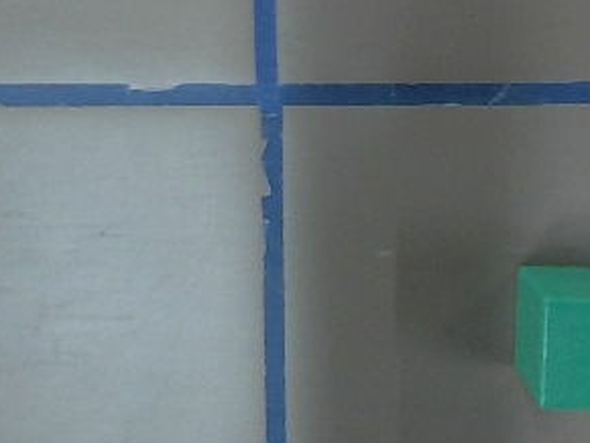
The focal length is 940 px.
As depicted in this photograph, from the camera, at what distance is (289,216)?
43.0 centimetres

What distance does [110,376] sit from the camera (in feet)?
1.473

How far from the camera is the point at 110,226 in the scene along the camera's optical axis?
16.99 inches

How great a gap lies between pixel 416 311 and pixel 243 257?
0.084 meters

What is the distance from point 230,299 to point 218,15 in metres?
0.130

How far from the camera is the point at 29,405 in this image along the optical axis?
453 millimetres

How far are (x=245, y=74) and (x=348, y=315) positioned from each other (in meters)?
0.122

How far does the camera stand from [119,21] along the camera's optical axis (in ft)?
1.342

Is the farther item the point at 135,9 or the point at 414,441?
the point at 414,441

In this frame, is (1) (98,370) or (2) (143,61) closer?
(2) (143,61)

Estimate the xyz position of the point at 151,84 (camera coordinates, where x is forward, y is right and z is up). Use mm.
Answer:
(416, -64, 61)

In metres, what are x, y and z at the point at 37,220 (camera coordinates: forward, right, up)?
(0.431, -0.117, 0.001)

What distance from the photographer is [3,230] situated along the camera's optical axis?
1.418 ft

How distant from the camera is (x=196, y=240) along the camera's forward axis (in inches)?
17.05

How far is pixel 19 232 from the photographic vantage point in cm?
43.2

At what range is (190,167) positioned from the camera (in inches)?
16.72

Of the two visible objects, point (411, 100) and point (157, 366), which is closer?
point (411, 100)

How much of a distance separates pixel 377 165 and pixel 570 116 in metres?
0.088

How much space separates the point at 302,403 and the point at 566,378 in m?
0.124

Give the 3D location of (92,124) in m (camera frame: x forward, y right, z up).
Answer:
(0.420, -0.091, 0.043)

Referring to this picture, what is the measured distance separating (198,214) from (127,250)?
0.122ft
